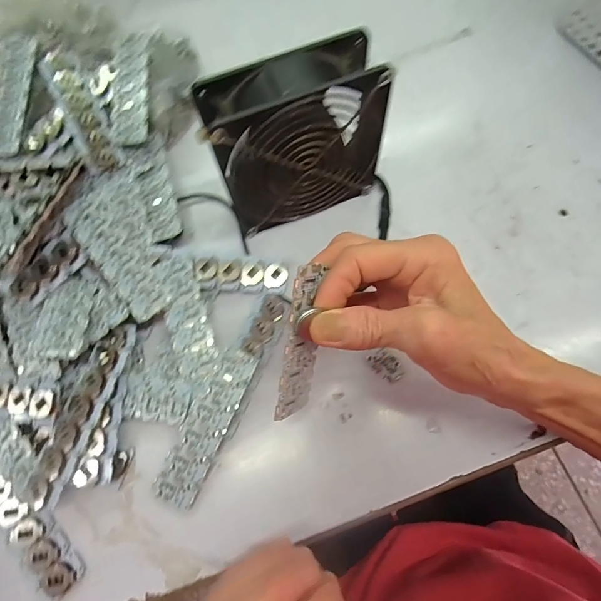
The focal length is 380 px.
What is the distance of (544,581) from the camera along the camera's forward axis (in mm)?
260

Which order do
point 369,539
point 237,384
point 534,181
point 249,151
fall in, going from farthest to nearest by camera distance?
point 369,539 > point 534,181 > point 237,384 > point 249,151

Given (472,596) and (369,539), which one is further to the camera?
(369,539)

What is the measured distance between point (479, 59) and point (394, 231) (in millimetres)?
224

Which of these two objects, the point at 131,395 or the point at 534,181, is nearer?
the point at 131,395

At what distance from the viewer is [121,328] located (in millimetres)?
277

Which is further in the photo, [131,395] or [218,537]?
[131,395]

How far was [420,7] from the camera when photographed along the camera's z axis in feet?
1.360

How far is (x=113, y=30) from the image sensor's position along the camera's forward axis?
13.27 inches

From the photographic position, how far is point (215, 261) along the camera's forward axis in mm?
289

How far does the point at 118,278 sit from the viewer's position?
27.6cm

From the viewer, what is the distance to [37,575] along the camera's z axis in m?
0.234

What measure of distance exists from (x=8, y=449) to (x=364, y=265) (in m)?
0.269

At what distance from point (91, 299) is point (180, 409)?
10.6 centimetres

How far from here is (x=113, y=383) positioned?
0.258 metres

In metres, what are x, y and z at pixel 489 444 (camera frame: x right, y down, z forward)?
(0.126, 0.096, 0.251)

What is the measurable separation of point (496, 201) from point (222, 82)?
236 mm

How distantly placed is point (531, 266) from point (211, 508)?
293mm

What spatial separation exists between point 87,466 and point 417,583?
11.24 inches

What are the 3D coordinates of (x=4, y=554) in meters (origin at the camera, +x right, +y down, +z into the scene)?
(-0.191, 0.164, 0.242)

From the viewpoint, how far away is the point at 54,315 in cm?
25.9

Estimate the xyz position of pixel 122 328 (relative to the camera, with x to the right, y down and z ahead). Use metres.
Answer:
(-0.132, 0.021, 0.277)

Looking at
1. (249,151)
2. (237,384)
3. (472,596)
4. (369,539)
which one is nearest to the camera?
(249,151)
